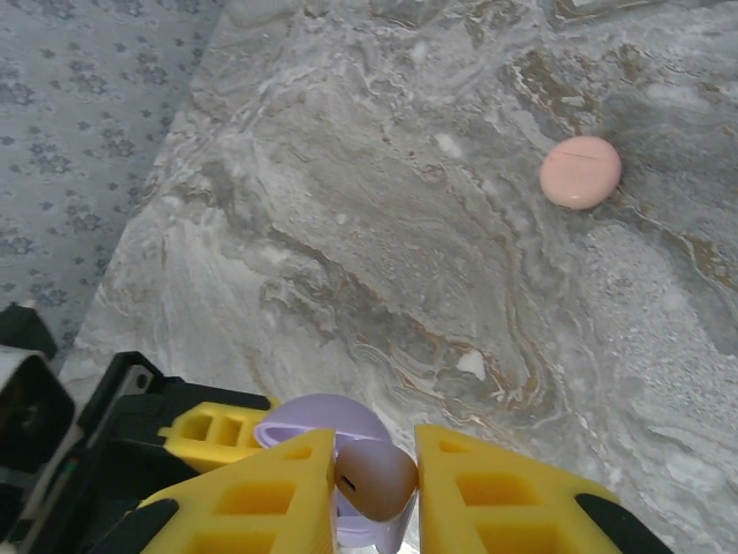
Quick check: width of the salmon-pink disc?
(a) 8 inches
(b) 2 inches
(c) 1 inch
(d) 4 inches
b
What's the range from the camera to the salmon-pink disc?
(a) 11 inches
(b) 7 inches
a
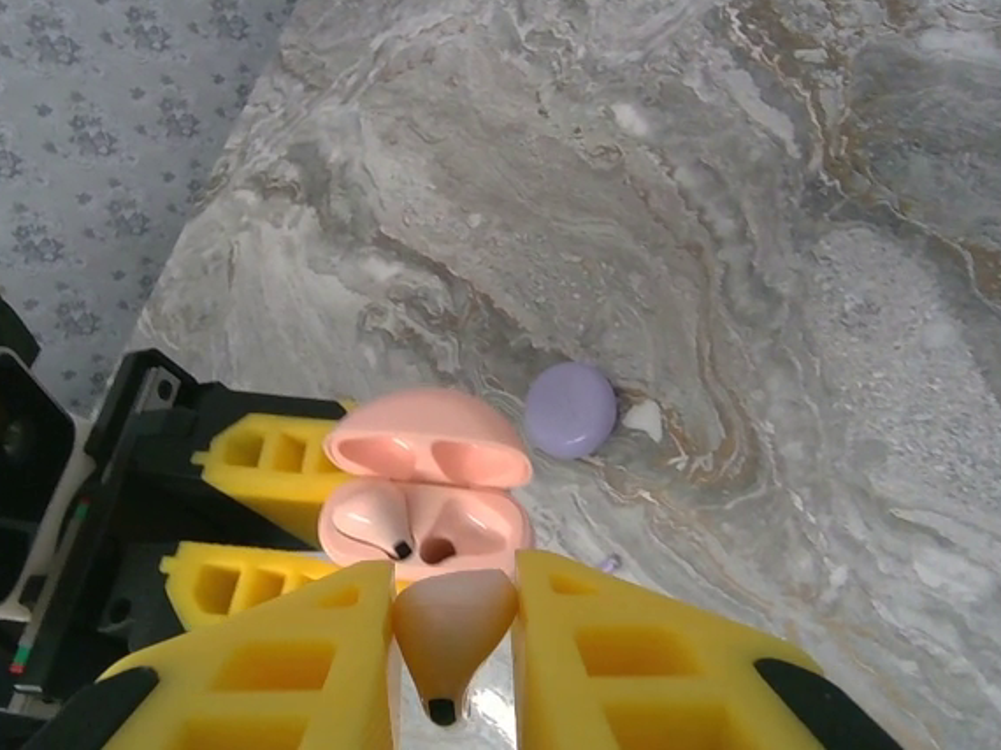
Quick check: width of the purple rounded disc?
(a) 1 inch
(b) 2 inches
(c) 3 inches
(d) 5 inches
b
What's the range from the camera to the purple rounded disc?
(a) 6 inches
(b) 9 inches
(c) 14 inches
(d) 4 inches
c
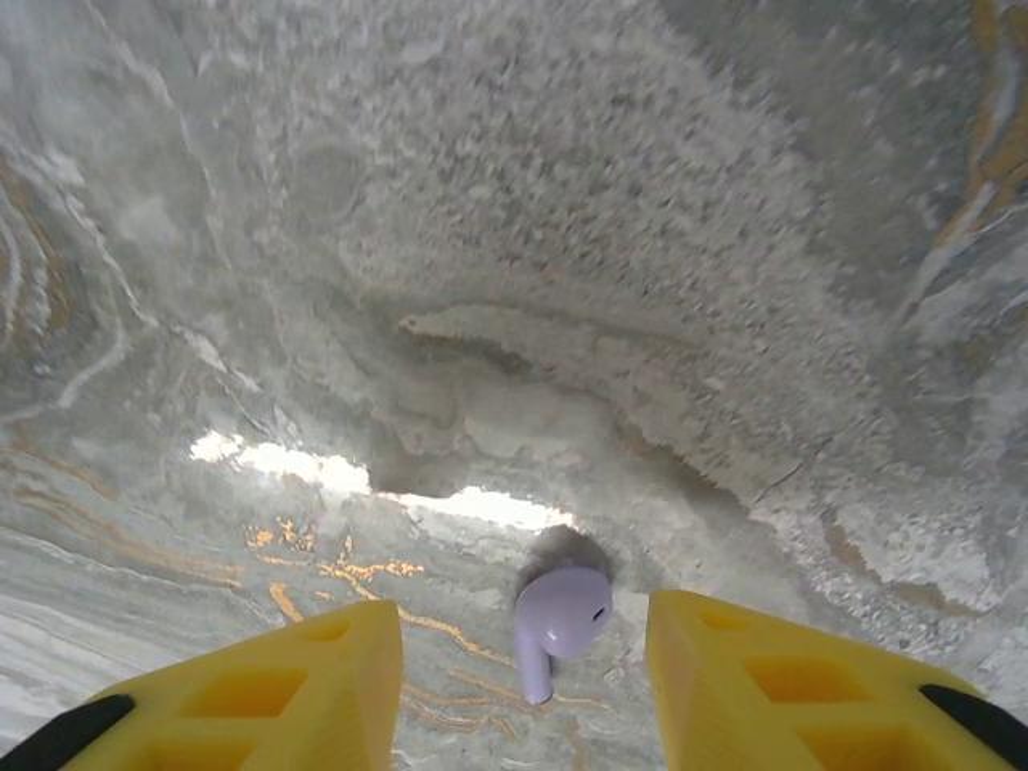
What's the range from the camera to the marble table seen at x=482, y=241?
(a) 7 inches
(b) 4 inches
b
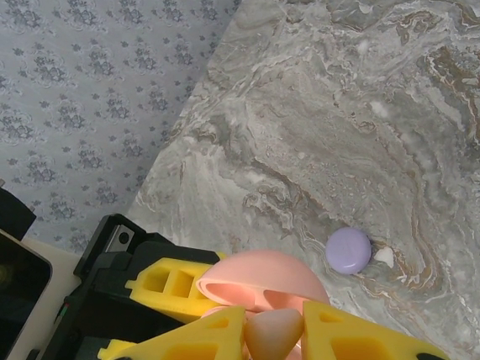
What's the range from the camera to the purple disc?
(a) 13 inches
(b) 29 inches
a
